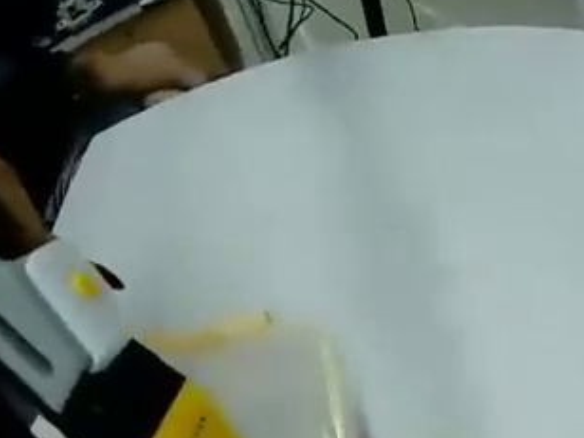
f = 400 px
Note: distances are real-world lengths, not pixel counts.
Q1. how far the point at [201, 112] from the point at [366, 234]
A1. 0.275m

Q2. Tell me the distance from the viewpoint to the point at [201, 112].
A2. 0.445m

Q3. camera to the point at [71, 334] longer than camera to the point at [359, 129]? (yes/no)
A3. No

